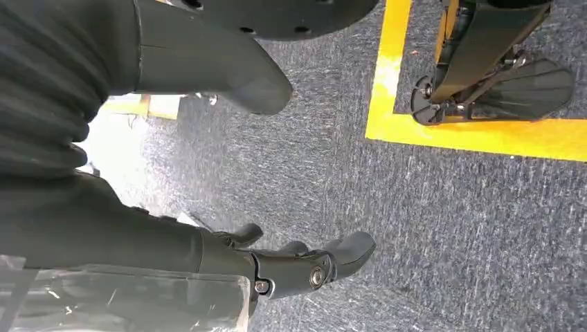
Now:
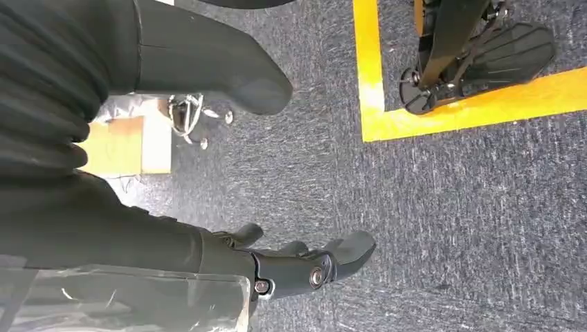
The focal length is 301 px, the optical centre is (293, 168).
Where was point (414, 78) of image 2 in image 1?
[427, 90]
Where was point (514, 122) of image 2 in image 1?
[511, 156]
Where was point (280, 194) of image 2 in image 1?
[277, 167]
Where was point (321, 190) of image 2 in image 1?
[316, 174]
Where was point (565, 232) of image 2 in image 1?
[526, 270]
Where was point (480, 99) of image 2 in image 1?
[486, 125]
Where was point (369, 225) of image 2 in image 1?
[353, 218]
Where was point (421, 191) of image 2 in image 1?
[408, 199]
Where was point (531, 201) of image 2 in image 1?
[505, 234]
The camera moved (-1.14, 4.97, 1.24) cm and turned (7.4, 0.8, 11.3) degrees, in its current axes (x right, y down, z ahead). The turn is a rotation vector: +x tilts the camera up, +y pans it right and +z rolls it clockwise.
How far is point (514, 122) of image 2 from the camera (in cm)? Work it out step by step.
In image 1: (511, 156)
Lens distortion: small
Corrected for the turn = (511, 156) rotated by (-7.4, -0.8, -11.3) degrees = (501, 153)
Disparity in y = 153 - 122 = 31 px
Pixels from centre = 153 - 168 = -15 px
Depth = (focal length * move down - pixels from centre * move ahead) / disparity = (301 * 4.97 - (-15) * 1.24) / 31 = (1495.97 - (-18.6)) / 31 = 1514.57 / 31 = 48.9 cm
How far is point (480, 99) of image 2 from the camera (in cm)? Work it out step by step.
In image 1: (486, 125)
Lens distortion: small
Corrected for the turn = (486, 125) rotated by (-7.4, -0.8, -11.3) degrees = (469, 129)
Disparity in y = 129 - 99 = 30 px
Pixels from centre = 129 - 168 = -39 px
Depth = (focal length * move down - pixels from centre * move ahead) / disparity = (301 * 4.97 - (-39) * 1.24) / 30 = (1495.97 - (-48.36)) / 30 = 1544.33 / 30 = 51.5 cm
